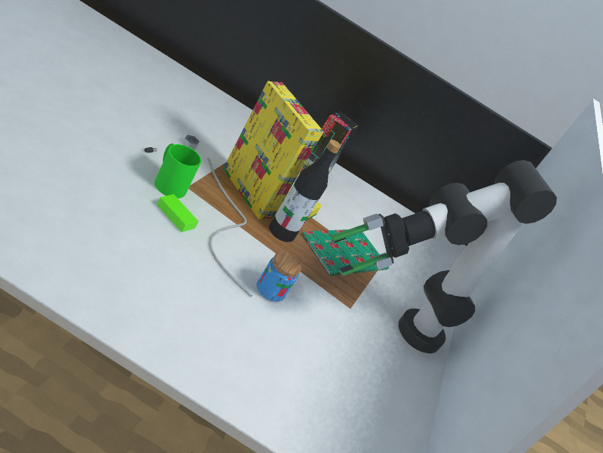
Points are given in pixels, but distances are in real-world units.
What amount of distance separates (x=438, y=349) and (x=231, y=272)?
22.43 inches

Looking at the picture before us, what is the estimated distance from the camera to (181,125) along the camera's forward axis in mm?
2058

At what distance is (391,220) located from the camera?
1546mm

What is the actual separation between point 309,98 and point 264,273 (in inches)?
33.08

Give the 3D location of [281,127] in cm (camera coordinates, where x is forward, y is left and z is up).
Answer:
(180.3, 5.0, 24.9)

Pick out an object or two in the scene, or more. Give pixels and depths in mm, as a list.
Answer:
- bottle (303, 196): 1788 mm
- book (341, 251): 1946 mm

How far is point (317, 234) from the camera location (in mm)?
1953

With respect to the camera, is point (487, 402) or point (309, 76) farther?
point (309, 76)

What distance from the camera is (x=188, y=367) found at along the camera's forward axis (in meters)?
1.418

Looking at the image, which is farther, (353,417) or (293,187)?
(293,187)

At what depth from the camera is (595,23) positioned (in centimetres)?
412.9

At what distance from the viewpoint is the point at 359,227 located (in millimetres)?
1545

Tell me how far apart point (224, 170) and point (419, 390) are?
0.789 m

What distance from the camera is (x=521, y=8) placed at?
4.088 meters

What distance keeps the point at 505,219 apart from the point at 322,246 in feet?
1.732

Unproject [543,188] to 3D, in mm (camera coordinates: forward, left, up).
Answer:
(1501, -505, 80)

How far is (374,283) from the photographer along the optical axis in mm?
1924
